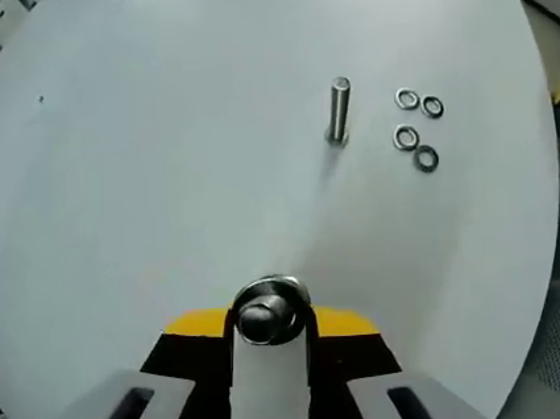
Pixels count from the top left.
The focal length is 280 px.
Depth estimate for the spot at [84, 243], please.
195 millimetres
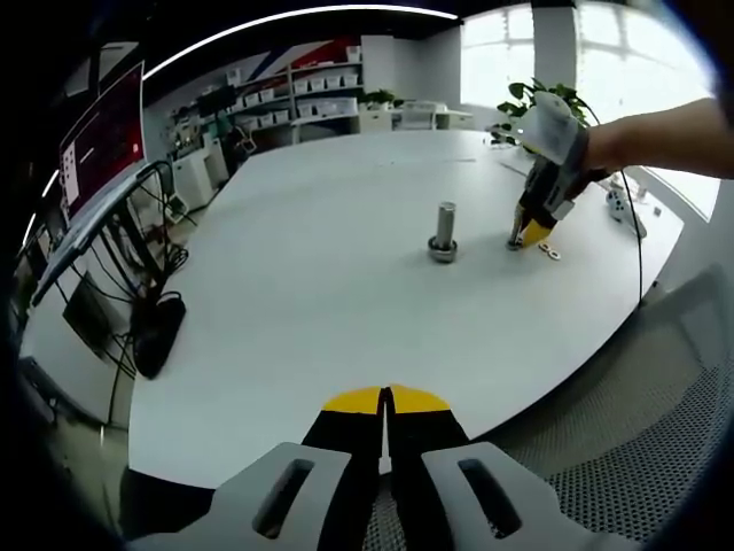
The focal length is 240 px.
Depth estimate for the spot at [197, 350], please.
196 millimetres
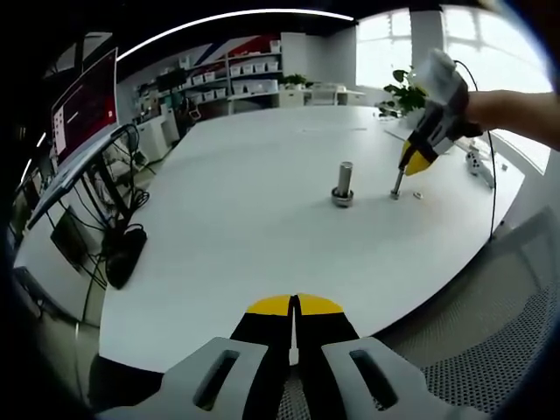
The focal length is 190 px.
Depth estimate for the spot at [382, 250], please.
213 millimetres
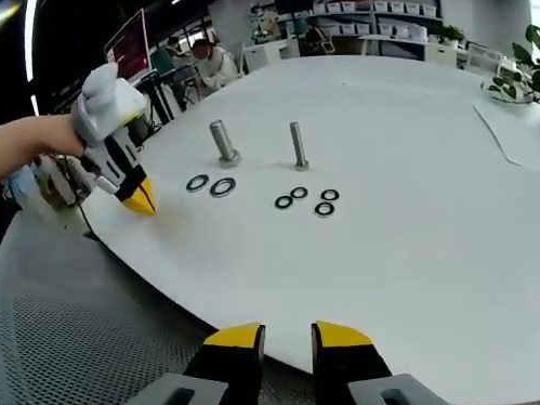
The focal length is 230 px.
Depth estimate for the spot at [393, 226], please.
185 millimetres
